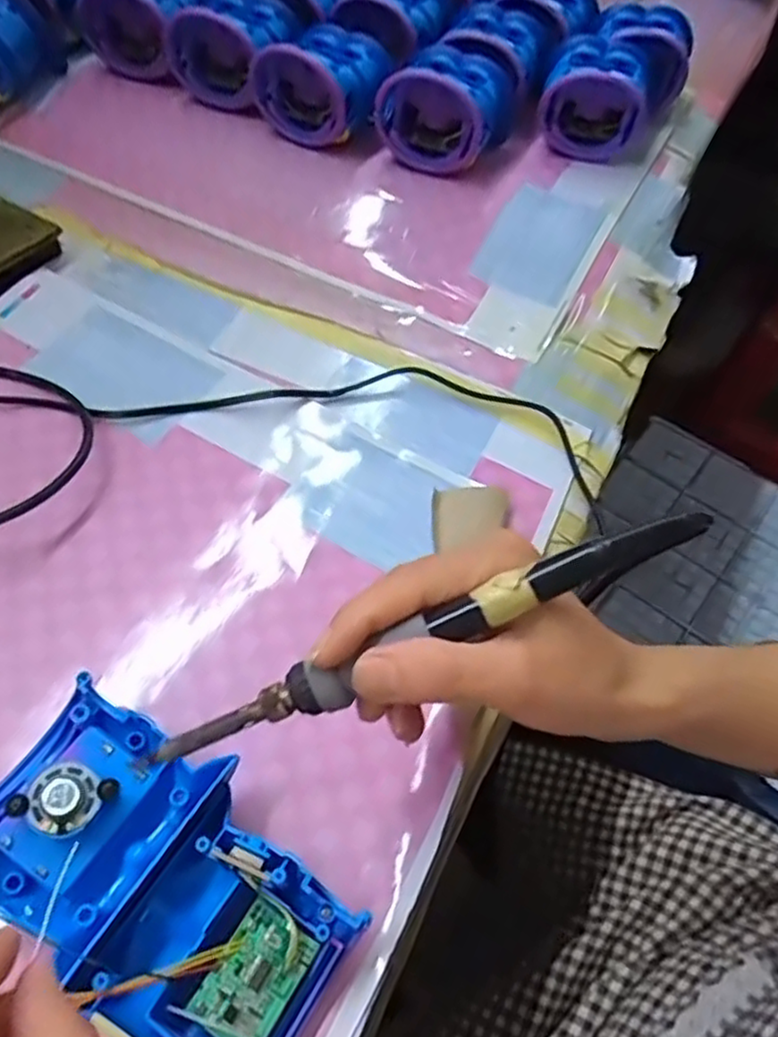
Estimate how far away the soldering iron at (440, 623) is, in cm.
24.6
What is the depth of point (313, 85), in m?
0.507
